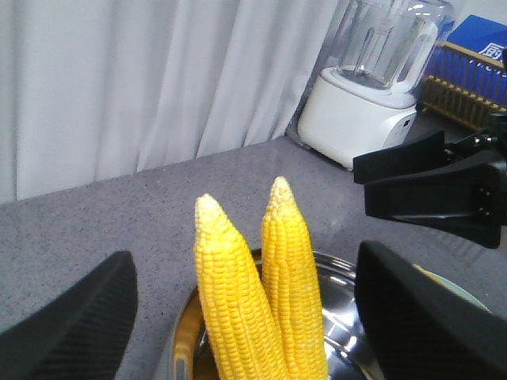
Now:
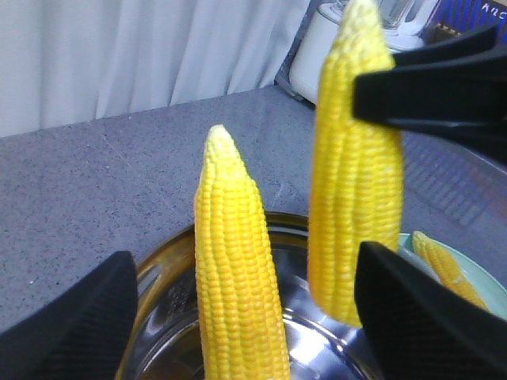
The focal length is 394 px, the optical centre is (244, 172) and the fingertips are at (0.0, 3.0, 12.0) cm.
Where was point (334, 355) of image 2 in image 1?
[339, 360]
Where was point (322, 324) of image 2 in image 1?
[329, 336]
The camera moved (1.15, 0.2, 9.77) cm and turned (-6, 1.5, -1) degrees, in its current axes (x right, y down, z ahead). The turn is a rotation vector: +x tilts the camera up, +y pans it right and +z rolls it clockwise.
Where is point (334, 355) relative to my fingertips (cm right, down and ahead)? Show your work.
Match in image 1: (339, 360)
Lens distortion: small
With the camera's turn undone = (339, 360) rotated by (6, -1.5, 1) degrees = (322, 312)
Shift in y = 312 − 355 = -43 px
Pixels from centre = 312 − 172 = 140 px
Depth = (focal length × move down − pixels from centre × move ahead) ÷ shift = (394 × 0.2 − 140 × 9.77) ÷ (-43) = (78.8 − 1367.8) ÷ (-43) = -1289 ÷ (-43) = 30.0 cm
Right of the camera = (x − centre x) × depth ÷ focal length = (334 − 244) × 30.0 ÷ 394 = 6.9 cm
Down from the camera = (y − centre y) × depth ÷ focal length = (355 − 172) × 30.0 ÷ 394 = 13.9 cm
From the fingertips = (right, down, depth) − fingertips = (6.9, 13.9, 30.0) − (0.0, 3.0, 12.0) = (6.9, 10.9, 18.0) cm
Would closing now pinch that exact spot? no
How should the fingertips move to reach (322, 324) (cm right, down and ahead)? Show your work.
Match in image 1: (329, 336)
Lens distortion: small
With the camera's turn undone = (329, 336) rotated by (6, -1.5, 1) degrees = (313, 290)
Shift in y = 290 − 324 = -34 px
Pixels from centre = 290 − 172 = 118 px
Depth = (focal length × move down − pixels from centre × move ahead) ÷ shift = (394 × 0.2 − 118 × 9.77) ÷ (-34) = (78.8 − 1152.86) ÷ (-34) = -1074.06 ÷ (-34) = 31.6 cm
Right of the camera = (x − centre x) × depth ÷ focal length = (322 − 244) × 31.6 ÷ 394 = 6.3 cm
Down from the camera = (y − centre y) × depth ÷ focal length = (324 − 172) × 31.6 ÷ 394 = 12.2 cm
From the fingertips = (right, down, depth) − fingertips = (6.3, 12.2, 31.6) − (0.0, 3.0, 12.0) = (6.3, 9.2, 19.6) cm
Would closing now pinch that exact spot? no
